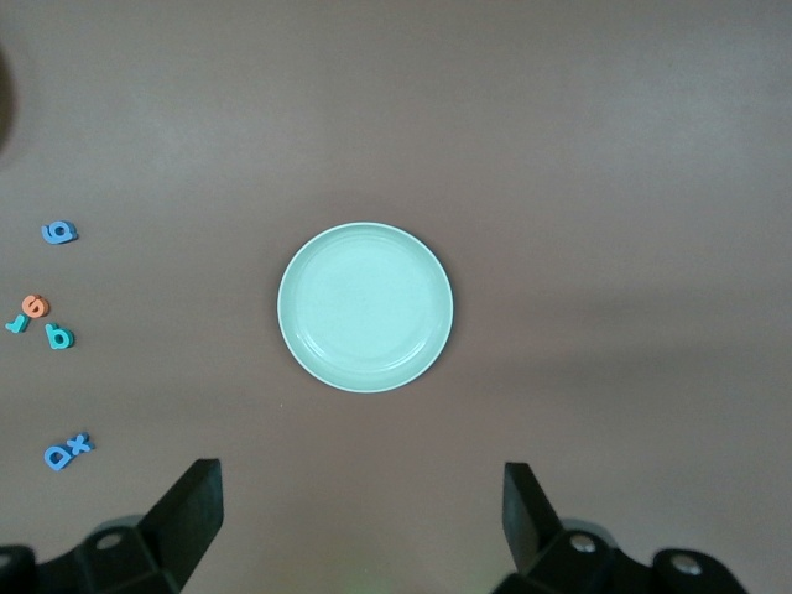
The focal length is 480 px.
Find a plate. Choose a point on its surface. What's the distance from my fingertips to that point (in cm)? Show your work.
Where the fingertips would meet: at (367, 473), depth ≈ 16.4 cm
Plate: at (364, 296), depth ≈ 56.1 cm
Ahead = object depth − fingertip depth = 56.1 − 16.4 = 39.7 cm
Right of the fingertips ≈ -3.0 cm
Down from the fingertips ≈ -6.3 cm
Distance = √(ahead² + right² + down²) = √(39.7² + (-3.0)² + (-6.3)²) = 40.3 cm
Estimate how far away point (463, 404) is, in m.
0.59
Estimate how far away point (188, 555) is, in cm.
12.6
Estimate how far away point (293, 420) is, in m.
0.60
